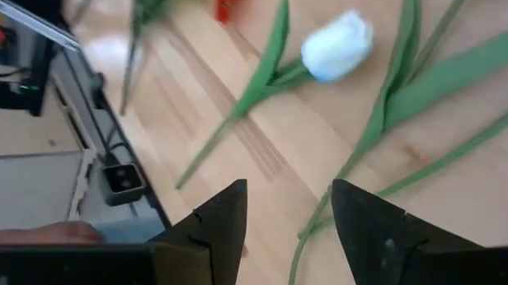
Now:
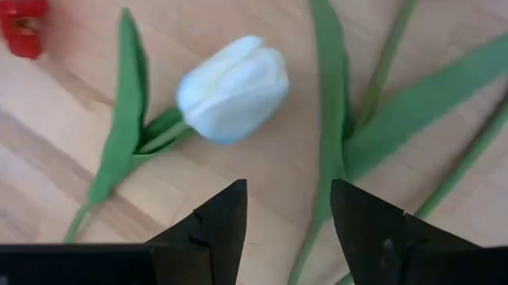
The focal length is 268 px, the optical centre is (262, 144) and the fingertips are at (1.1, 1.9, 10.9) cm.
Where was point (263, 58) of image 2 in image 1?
[356, 25]
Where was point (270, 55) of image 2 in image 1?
[361, 24]
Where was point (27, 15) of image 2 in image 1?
out of view
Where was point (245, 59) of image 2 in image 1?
[344, 25]
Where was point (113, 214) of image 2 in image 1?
[242, 129]
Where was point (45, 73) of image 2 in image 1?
[227, 34]
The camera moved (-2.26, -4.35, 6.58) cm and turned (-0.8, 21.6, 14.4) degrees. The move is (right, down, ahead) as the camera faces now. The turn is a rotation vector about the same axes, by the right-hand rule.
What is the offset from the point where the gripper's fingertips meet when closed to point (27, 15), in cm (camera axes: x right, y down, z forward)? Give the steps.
Same point in image 1: out of view, so can't triangulate
Depth ≈ 14.2 cm
Right of the camera ≈ -12.6 cm
Down from the camera ≈ -6.9 cm
From the fingertips = (right, down, depth) − fingertips = (-12.6, -6.9, 14.2) − (1.1, 1.9, 10.9) = (-13.7, -8.8, 3.3) cm
Between the fingers? no
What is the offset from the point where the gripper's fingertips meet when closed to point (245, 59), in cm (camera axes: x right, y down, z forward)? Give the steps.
Same point in image 1: (344, 25)
Lens distortion: small
Corrected for the turn = (344, 25) rotated by (0.8, -21.6, -14.4) degrees = (210, 19)
Disparity in y = 19 − 59 = -40 px
Pixels from centre = 19 − 144 = -125 px
Depth = (focal length × move down − pixels from centre × move ahead) ÷ disparity = (268 × (-4.35) − (-125) × 6.58) ÷ (-40) = (-1165.8 − (-822.5)) ÷ (-40) = -343.3 ÷ (-40) = 8.6 cm
Right of the camera = (x − centre x) × depth ÷ focal length = (245 − 262) × 8.6 ÷ 268 = -0.5 cm
Down from the camera = (y − centre y) × depth ÷ focal length = (59 − 144) × 8.6 ÷ 268 = -2.7 cm
From the fingertips = (right, down, depth) − fingertips = (-0.5, -2.7, 8.6) − (1.1, 1.9, 10.9) = (-1.6, -4.6, -2.3) cm
Between the fingers? no
